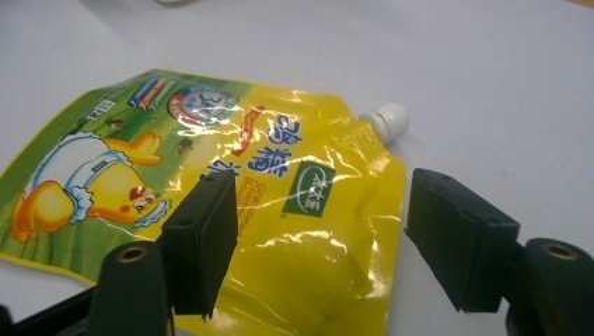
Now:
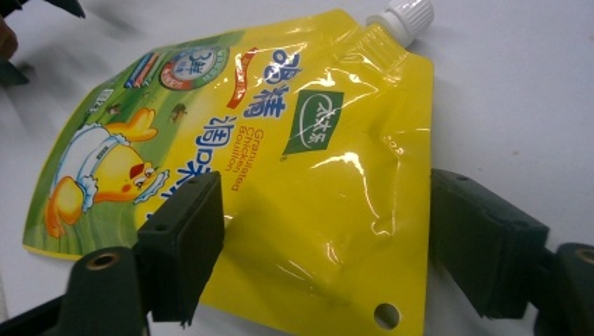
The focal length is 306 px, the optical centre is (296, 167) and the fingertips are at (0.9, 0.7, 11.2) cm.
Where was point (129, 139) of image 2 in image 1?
[131, 160]
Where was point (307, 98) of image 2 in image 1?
[306, 167]
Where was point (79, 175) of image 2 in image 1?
[69, 183]
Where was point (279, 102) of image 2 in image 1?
[282, 164]
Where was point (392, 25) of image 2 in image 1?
[380, 127]
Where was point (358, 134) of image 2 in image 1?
[347, 210]
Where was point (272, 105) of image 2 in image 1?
[276, 165]
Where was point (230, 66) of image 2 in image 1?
[238, 116]
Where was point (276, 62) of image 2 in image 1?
[279, 124]
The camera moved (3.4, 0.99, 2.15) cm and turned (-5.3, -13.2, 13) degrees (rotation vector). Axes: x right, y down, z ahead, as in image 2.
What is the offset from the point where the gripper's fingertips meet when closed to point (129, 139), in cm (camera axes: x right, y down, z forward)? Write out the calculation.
Match in image 1: (131, 160)
Lens distortion: small
Without the rotation = (131, 160) rotated by (5.3, 13.2, -13) degrees = (212, 160)
Disparity in x = 212 - 129 = 83 px
Pixels from centre = 212 - 296 = -84 px
Depth = (focal length * move right - pixels from centre * move ahead) / disparity = (306 * 3.4 - (-84) * 2.15) / 83 = (1040.4 - (-180.6)) / 83 = 1221 / 83 = 14.7 cm
Right of the camera = (x - centre x) * depth / focal length = (129 - 296) * 14.7 / 306 = -8.0 cm
Down from the camera = (y - centre y) * depth / focal length = (139 - 167) * 14.7 / 306 = -1.3 cm
Offset = (right, down, depth) - fingertips = (-8.0, -1.3, 14.7) - (0.9, 0.7, 11.2) = (-8.9, -2.0, 3.5) cm
Between the fingers? no
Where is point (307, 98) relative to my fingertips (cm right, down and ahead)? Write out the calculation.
Match in image 1: (306, 167)
Lens distortion: small
Without the rotation = (306, 167) rotated by (5.3, 13.2, -13) degrees = (374, 128)
Disparity in x = 374 - 307 = 67 px
Pixels from centre = 374 - 296 = 78 px
Depth = (focal length * move right - pixels from centre * move ahead) / disparity = (306 * 3.4 - 78 * 2.15) / 67 = (1040.4 - 167.7) / 67 = 872.7 / 67 = 13.0 cm
Right of the camera = (x - centre x) * depth / focal length = (307 - 296) * 13.0 / 306 = 0.5 cm
Down from the camera = (y - centre y) * depth / focal length = (98 - 167) * 13.0 / 306 = -2.9 cm
Offset = (right, down, depth) - fingertips = (0.5, -2.9, 13.0) - (0.9, 0.7, 11.2) = (-0.4, -3.6, 1.8) cm
Between the fingers? no
